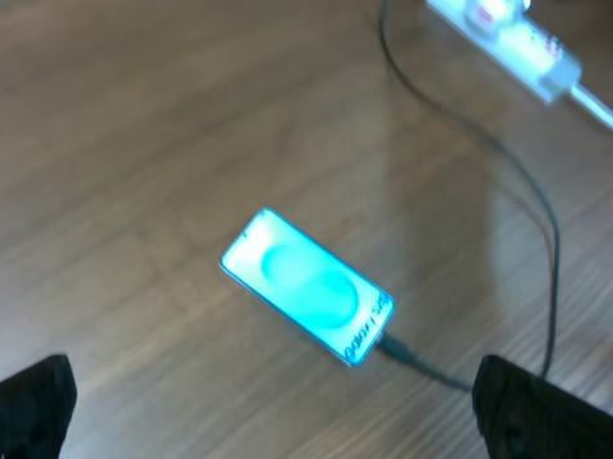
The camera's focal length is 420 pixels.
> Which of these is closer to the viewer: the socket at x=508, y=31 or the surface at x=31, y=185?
The surface at x=31, y=185.
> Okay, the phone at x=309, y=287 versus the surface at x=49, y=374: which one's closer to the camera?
The surface at x=49, y=374.
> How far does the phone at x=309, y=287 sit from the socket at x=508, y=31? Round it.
Roughly 39 centimetres.
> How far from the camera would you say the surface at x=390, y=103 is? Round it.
Roughly 45 centimetres.
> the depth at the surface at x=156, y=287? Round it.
Roughly 33 centimetres.
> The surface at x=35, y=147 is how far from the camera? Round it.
Roughly 35 centimetres.
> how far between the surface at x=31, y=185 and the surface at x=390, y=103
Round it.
Roughly 36 centimetres.
